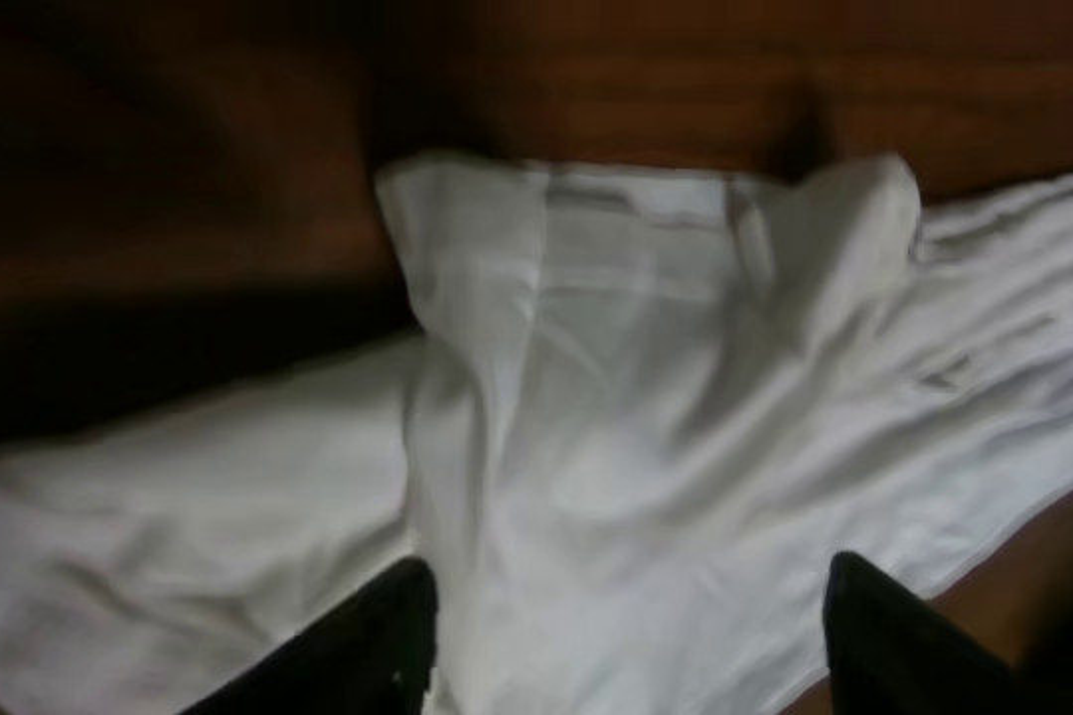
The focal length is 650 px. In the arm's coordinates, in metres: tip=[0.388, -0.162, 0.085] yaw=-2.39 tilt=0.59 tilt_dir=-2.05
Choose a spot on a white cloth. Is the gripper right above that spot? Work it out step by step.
White cloth: pixel (746, 376)
Going straight down, the gripper lands at: (461, 439)
Gap right in the picture ≈ 0.085 m
Gap up in the picture ≈ 0.003 m
Picture right, in the arm's axes = (cos(yaw), sin(yaw)) = (cos(-2.39), sin(-2.39)) = (-0.731, -0.683)
Picture up, in the arm's axes = (-sin(yaw), cos(yaw)) = (0.683, -0.731)
Move = gap right × picture right + gap up × picture up = 0.085 × (-0.731, -0.683) + 0.003 × (0.683, -0.731) = (-0.060, -0.060) m
New position = tip + move = (0.388, -0.162) + (-0.060, -0.060) = (0.328, -0.222) m
Length of the move = √((-0.060)² + (-0.060)²) = 0.085 m
Lined up (within 0.02 m)? 0.085 ≥ 0.02, so no
